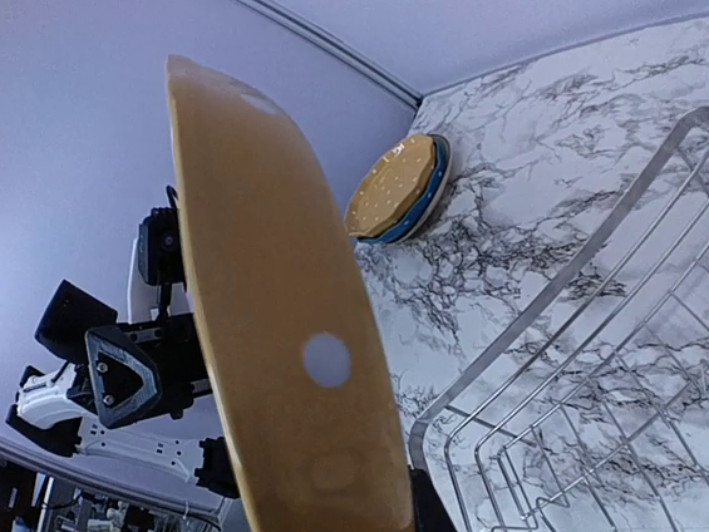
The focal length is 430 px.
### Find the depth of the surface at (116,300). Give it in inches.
27.6 in.

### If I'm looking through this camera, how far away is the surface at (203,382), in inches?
12.1 in.

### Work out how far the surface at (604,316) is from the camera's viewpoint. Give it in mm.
319 mm.

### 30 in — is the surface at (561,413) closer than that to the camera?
Yes.

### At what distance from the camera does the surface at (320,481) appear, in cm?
4.7 cm.

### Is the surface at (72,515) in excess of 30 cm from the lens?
Yes.

